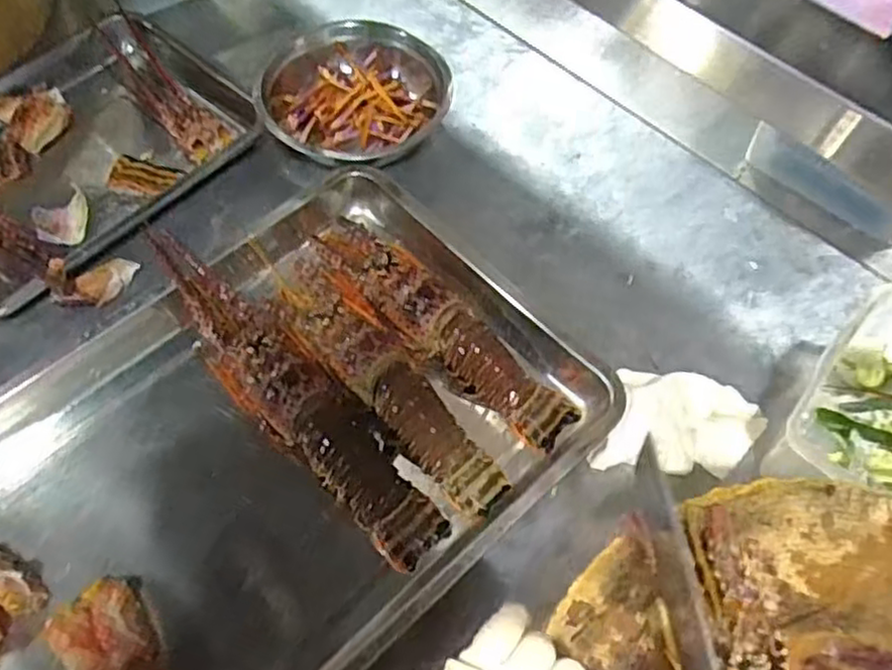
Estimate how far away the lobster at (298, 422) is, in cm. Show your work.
Opposite edges: (145, 232), (438, 542)
Real size ≈ 38.6 cm
Size in pixels = √((438 − 145)² + (542 − 232)²) = 427 px
Focal length ≈ 740 px
Distance = focal length × real size ÷ size in pixels = 740 × 38.6 ÷ 427 = 66.9 cm
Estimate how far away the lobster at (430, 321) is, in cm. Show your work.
Opposite edges: (333, 224), (556, 440)
Real size ≈ 29.8 cm
Size in pixels = √((556 − 333)² + (440 − 224)²) = 310 px
Distance = focal length × real size ÷ size in pixels = 740 × 29.8 ÷ 310 = 71.1 cm
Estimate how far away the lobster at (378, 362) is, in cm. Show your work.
Opposite edges: (284, 265), (493, 505)
Real size ≈ 29.4 cm
Size in pixels = √((493 − 284)² + (505 − 265)²) = 318 px
Distance = focal length × real size ÷ size in pixels = 740 × 29.4 ÷ 318 = 68.4 cm
